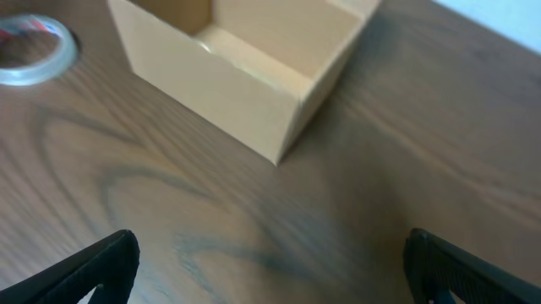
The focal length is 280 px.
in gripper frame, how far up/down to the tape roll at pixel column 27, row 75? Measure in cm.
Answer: up 2.6 centimeters
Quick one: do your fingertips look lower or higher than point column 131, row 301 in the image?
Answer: higher
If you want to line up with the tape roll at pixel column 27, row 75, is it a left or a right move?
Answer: left
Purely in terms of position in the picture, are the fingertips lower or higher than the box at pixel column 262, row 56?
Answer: lower
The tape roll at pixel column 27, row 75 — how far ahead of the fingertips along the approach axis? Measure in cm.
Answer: 21.1 centimeters
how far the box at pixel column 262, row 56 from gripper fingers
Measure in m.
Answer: 0.299 meters
